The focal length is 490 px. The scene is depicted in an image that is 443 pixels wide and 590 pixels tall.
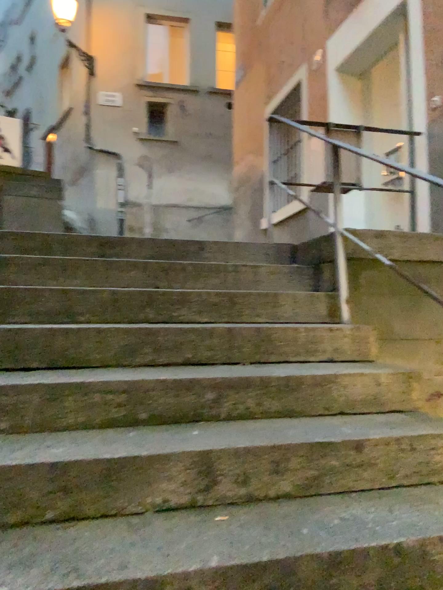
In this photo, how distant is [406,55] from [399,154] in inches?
29.6

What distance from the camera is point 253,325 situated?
7.22 feet

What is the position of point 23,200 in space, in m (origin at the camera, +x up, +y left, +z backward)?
(0.76, 1.70, -4.19)

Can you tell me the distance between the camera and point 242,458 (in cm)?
145

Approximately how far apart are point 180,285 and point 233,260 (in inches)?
17.4

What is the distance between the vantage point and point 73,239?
2.96 metres

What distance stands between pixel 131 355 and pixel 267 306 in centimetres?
84

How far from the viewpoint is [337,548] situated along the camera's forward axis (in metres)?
1.19

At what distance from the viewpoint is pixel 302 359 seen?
2.17 meters

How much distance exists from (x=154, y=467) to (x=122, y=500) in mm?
120

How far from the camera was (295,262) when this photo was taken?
9.52 feet

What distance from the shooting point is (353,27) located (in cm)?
435

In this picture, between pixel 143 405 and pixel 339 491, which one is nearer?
pixel 339 491

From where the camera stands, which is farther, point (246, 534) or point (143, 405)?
point (143, 405)

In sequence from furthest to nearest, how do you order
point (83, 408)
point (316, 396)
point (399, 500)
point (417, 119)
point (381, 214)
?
point (381, 214), point (417, 119), point (316, 396), point (83, 408), point (399, 500)

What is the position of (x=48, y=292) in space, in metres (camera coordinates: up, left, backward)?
(-0.02, 0.81, -2.30)

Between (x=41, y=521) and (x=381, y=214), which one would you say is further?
(x=381, y=214)

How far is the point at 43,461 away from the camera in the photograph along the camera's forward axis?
129cm

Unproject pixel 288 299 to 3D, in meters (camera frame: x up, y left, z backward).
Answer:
(-0.06, -0.37, -2.64)

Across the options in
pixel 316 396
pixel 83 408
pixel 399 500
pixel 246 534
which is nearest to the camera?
pixel 246 534

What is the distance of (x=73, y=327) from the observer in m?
1.95

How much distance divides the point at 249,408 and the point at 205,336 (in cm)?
43

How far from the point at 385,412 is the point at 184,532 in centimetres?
99
